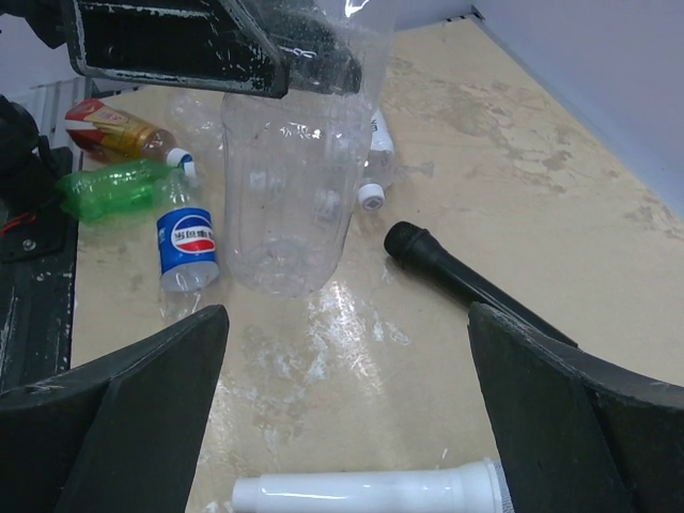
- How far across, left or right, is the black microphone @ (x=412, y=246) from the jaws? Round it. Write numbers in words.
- right six centimetres
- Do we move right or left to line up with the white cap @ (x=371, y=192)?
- right
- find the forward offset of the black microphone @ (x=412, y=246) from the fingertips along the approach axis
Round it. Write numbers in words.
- twenty-one centimetres
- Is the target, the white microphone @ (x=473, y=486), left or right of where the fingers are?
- right
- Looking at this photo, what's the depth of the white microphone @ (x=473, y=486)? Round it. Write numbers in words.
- thirty-one centimetres
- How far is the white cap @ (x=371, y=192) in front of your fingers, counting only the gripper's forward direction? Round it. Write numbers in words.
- twenty-eight centimetres
